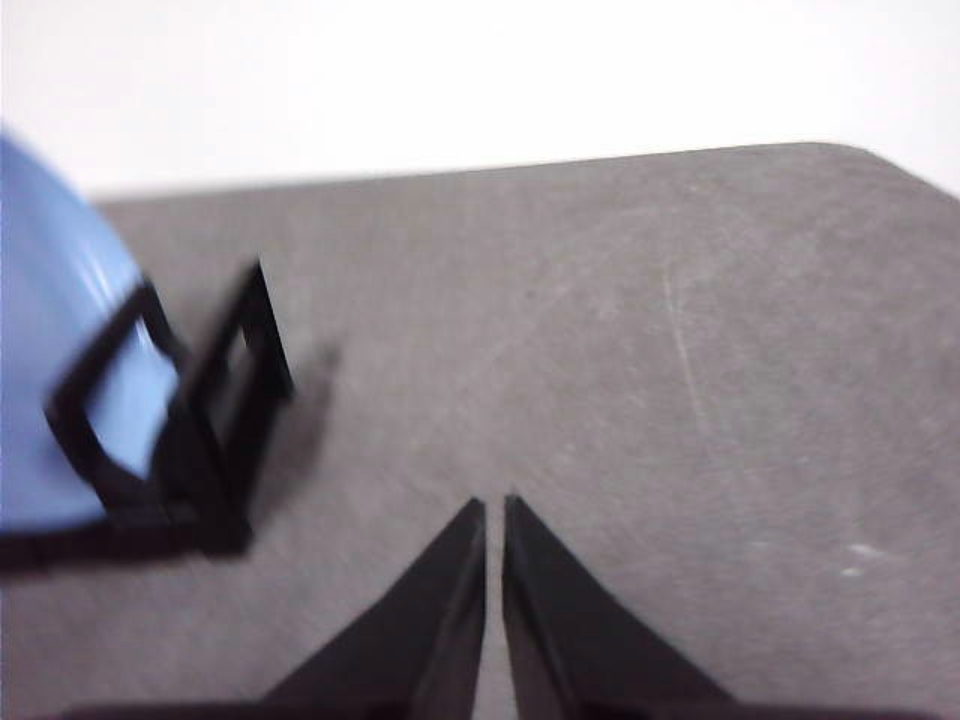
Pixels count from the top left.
[request] Tell me the sideways distance I'd have to cover to line up with the light blue plate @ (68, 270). I need it in mm.
[reply] Left: 206 millimeters
[request] What's the approach distance from the fingertips to the light blue plate in mm?
[reply] Approx. 219 millimeters
